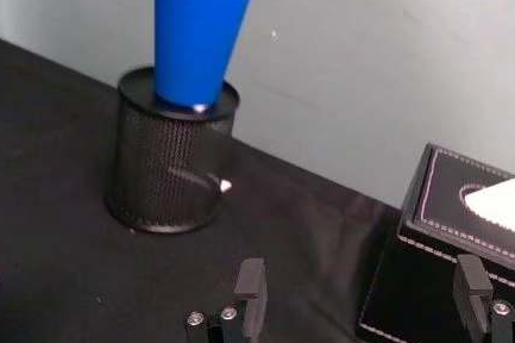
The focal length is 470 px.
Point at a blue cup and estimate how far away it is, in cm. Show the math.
Position in the image: (201, 6)
Edge pixels: (155, 29), (232, 48)
Apparent span = sqrt((232 - 155)^2 + (48 - 29)^2) = 79 px
Physical span ≈ 5.0 cm
Distance from the camera = focal length * physical span / apparent span = 470 * 5.0 / 79 = 29.7 cm
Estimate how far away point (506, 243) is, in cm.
27.5
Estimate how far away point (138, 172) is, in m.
0.318
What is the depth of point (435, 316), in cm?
27.9
